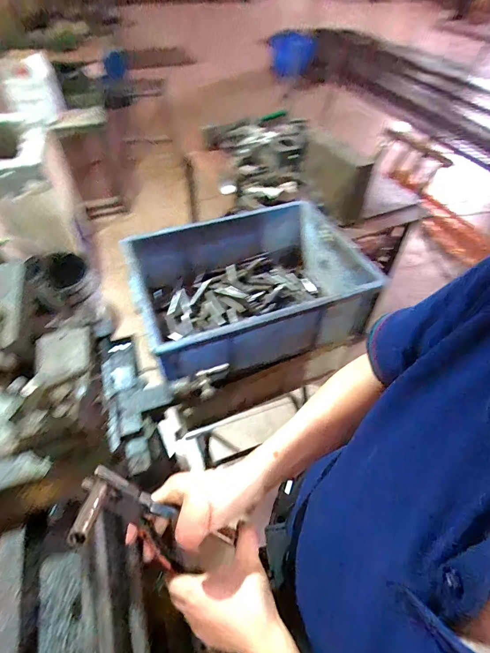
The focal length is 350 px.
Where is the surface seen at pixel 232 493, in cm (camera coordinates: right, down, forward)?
(-1.3, 16.7, 34.7)

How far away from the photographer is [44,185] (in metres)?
1.54

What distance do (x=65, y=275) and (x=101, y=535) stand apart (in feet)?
4.96

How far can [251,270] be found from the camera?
35.39 inches

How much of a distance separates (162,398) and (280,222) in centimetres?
56.3

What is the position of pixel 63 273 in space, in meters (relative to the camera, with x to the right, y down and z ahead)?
(-0.867, -0.254, 1.652)

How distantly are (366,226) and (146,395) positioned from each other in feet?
3.52

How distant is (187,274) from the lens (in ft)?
2.94

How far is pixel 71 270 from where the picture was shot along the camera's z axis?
1.71 m

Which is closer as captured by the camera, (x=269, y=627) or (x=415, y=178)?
(x=269, y=627)

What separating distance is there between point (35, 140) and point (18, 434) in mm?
1886

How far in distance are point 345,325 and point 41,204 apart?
1.52m

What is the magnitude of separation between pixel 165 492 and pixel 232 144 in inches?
60.20

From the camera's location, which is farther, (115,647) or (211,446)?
(211,446)

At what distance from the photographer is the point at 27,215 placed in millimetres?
1571

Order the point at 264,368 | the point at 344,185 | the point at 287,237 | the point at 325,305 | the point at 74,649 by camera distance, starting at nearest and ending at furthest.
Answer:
the point at 74,649 < the point at 325,305 < the point at 264,368 < the point at 287,237 < the point at 344,185

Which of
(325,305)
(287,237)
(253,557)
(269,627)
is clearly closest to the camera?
(269,627)

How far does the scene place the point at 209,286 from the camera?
86.4cm

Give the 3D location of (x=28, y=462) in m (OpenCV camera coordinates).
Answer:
(-0.266, 0.167, 0.427)

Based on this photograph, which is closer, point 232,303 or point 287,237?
point 232,303

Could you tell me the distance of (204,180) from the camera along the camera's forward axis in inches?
70.98

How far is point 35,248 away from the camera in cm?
161.1

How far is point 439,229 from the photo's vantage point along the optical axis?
2343mm
